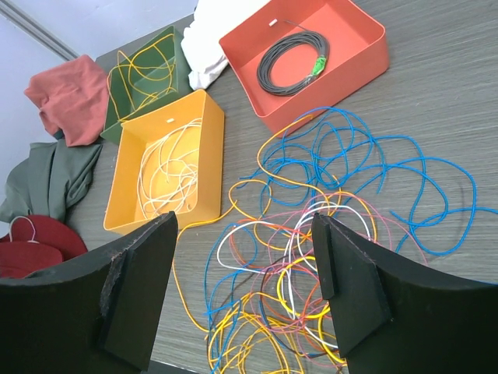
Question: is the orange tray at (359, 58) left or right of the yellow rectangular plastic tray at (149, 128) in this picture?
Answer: right

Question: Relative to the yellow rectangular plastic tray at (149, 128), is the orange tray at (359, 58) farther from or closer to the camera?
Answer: closer

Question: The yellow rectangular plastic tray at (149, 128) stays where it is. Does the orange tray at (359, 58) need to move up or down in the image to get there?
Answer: down

